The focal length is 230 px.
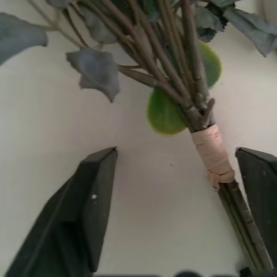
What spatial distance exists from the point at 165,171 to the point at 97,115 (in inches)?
1.62

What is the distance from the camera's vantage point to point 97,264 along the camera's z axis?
74mm

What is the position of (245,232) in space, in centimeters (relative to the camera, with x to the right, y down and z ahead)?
(4.8, 4.3, 9.8)

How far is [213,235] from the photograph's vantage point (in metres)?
0.113

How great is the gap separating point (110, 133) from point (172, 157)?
0.032 metres

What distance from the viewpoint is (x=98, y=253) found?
76 millimetres

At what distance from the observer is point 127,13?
0.275 ft

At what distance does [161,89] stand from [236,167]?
0.058m

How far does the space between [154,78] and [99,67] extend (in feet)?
0.071

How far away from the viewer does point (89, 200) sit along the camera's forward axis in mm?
69

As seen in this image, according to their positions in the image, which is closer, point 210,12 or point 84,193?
point 84,193

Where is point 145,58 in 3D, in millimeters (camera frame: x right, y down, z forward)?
(3, -31, 89)

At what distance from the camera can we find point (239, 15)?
0.319ft

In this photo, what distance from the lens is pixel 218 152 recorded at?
93mm

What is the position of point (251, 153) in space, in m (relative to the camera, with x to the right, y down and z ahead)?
(0.048, 0.006, 0.094)

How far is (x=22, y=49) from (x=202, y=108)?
0.070 meters

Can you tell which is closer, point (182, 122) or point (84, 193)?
point (84, 193)

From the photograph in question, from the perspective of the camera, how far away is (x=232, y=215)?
3.93 inches

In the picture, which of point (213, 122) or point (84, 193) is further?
point (213, 122)

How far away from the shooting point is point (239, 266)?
11.5 centimetres
